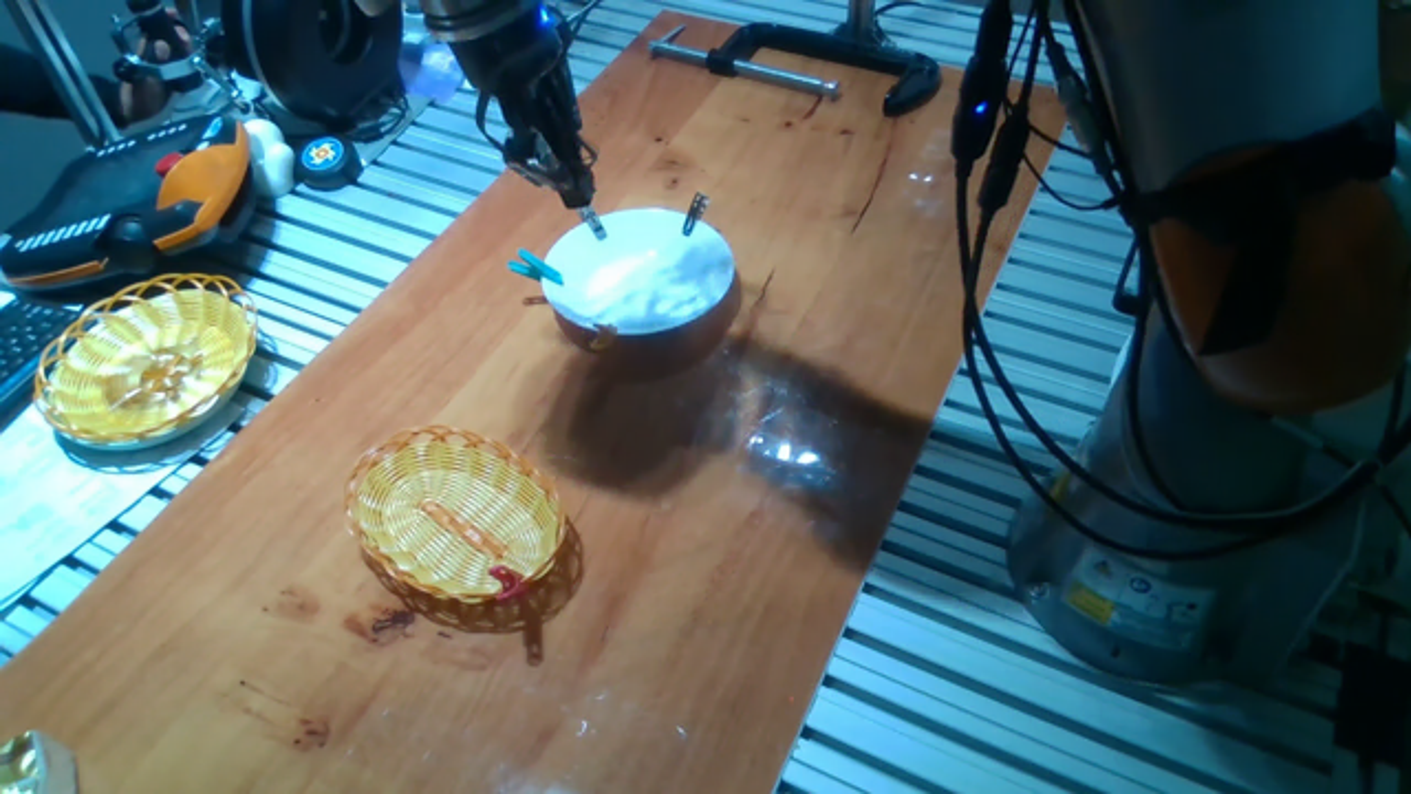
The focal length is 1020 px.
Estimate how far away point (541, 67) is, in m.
0.720
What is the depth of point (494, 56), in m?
0.704
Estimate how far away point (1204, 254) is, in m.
0.482
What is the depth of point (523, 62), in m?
0.711
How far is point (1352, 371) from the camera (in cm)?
46.8
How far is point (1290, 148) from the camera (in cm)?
44.6
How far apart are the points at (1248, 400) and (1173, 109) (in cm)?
14.7
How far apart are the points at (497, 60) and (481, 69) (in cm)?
1.5
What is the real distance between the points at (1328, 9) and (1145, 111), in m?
0.081
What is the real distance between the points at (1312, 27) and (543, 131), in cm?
50.4
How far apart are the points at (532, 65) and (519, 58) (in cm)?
1.1
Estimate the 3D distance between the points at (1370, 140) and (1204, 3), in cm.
9.3
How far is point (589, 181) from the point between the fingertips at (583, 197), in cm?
1.4
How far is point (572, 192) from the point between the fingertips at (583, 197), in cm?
2.7
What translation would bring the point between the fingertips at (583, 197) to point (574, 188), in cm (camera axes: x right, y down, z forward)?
-0.3, -0.1, -3.0
